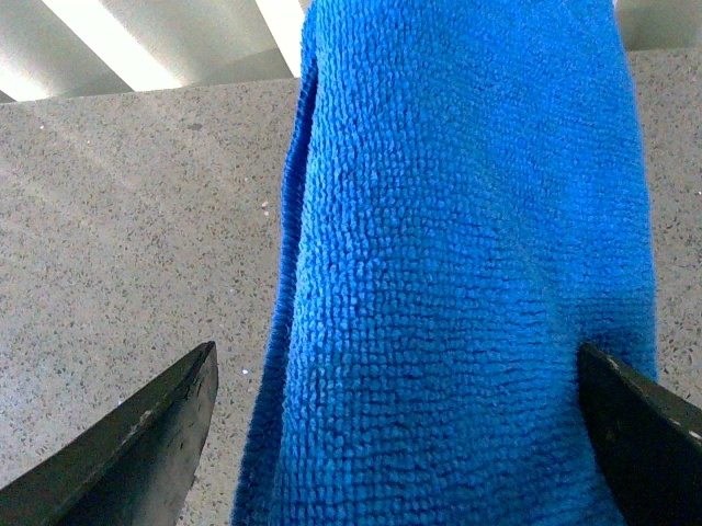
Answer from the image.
Q1. Is the separation between the bright royal-blue fuzzy cloth towel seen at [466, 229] and the tool tip below 20 millimetres?
A1. Nope

